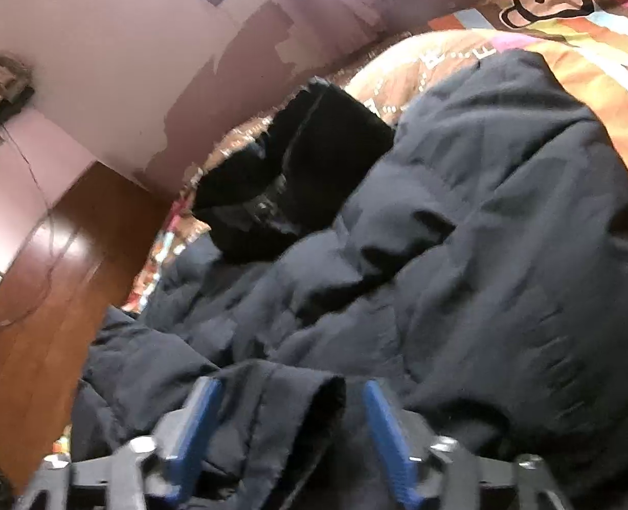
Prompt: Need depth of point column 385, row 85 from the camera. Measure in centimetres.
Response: 33.3 cm

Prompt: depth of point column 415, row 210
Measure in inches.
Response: 5.9 in

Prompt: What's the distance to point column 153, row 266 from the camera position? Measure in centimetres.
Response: 78.9 cm

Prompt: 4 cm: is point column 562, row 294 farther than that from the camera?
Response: Yes

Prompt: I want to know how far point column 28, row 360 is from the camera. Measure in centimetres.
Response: 63.0 cm

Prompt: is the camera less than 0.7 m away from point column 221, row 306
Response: Yes

